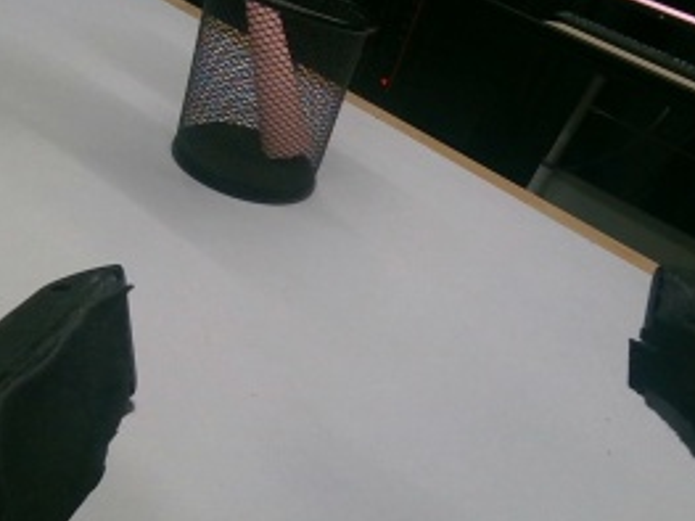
[request] I want to know how far the surface at (397, 387) is from the surface at (270, 146).
A. 13.6 centimeters
B. 8.3 centimeters
C. 5.1 centimeters
D. 22.2 centimeters
[reply] A
[request] I want to know how far the surface at (527, 302) is from the surface at (273, 323).
A. 2.6 centimeters
B. 8.6 centimeters
C. 15.4 centimeters
D. 4.8 centimeters
[reply] C
[request] I want to know how far the surface at (249, 25) is from the surface at (630, 279).
A. 51.0 centimeters
B. 87.8 centimeters
C. 29.6 centimeters
[reply] C
[request] I'd like the distance from the camera to the surface at (270, 146).
A. 28.4 centimeters
B. 43.6 centimeters
[reply] A
[request] The surface at (397, 387) — depth?
A. 21.9 centimeters
B. 37.0 centimeters
C. 62.7 centimeters
[reply] A
